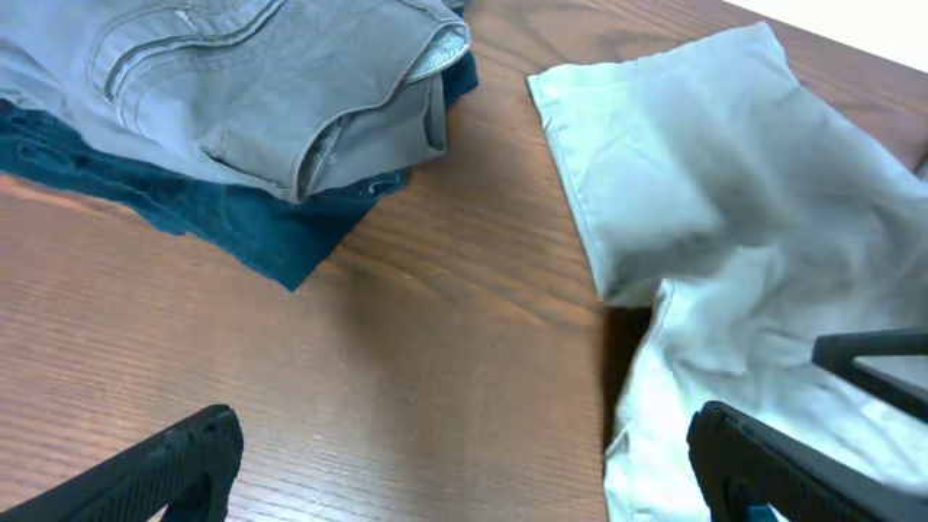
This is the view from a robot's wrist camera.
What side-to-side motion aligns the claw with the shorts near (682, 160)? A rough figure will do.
Probably 17 centimetres to the right.
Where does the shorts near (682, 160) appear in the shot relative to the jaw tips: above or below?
The shorts near (682, 160) appears above the jaw tips in the shot.
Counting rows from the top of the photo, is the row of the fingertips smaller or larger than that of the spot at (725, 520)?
The row number is smaller for the fingertips.
